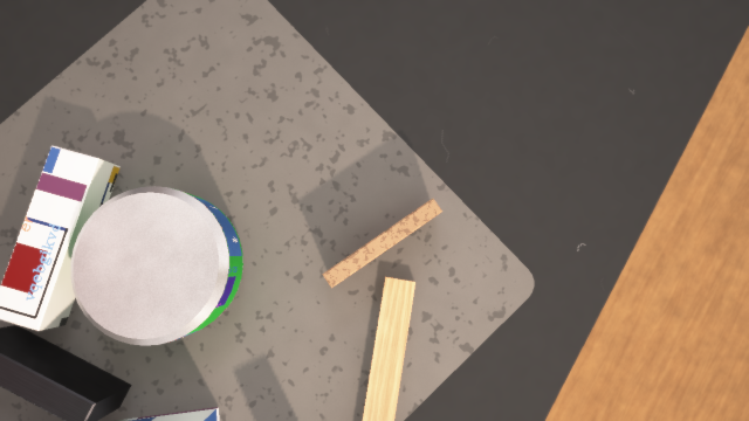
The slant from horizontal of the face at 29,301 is 0 deg.
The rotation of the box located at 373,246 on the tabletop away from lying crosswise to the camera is 35 deg.
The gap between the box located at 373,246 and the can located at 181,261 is 50 mm.
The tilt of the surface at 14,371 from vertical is 89 deg.
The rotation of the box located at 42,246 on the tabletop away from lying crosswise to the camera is 74 deg.
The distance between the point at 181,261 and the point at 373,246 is 102 mm.
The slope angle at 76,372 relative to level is 90 deg.
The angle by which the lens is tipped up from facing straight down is 6 deg.
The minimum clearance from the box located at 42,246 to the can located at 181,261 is 8 mm.
